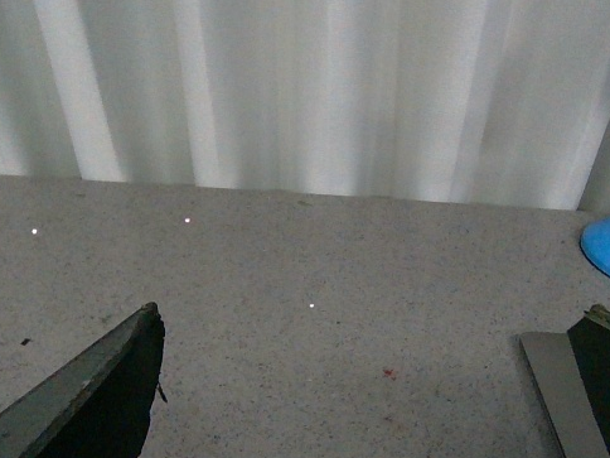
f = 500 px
Operator: Of the two, the spot at pixel (414, 353) and the spot at pixel (299, 255), which one is farther back?
A: the spot at pixel (299, 255)
B: the spot at pixel (414, 353)
Robot: A
Operator: Of the two, the spot at pixel (478, 39) and the spot at pixel (459, 167), which one is farther back?
A: the spot at pixel (459, 167)
B: the spot at pixel (478, 39)
Robot: A
Operator: Of the two, the spot at pixel (374, 194) and the spot at pixel (35, 391), which one is farther back?
A: the spot at pixel (374, 194)
B: the spot at pixel (35, 391)
Robot: A
